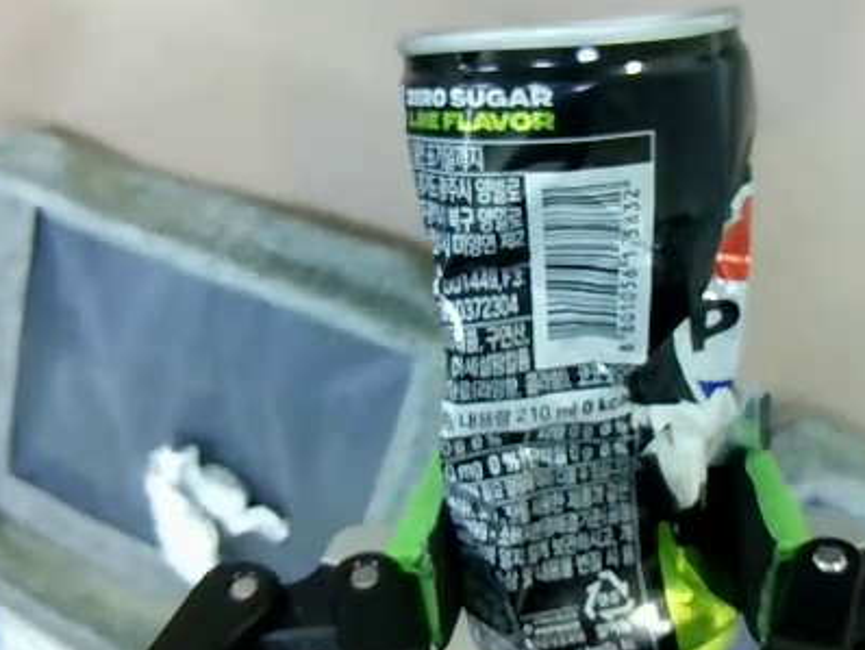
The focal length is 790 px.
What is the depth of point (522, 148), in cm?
10.0
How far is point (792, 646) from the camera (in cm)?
8.2
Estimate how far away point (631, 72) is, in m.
0.098
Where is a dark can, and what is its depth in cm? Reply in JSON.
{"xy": [583, 148], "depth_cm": 10.0}
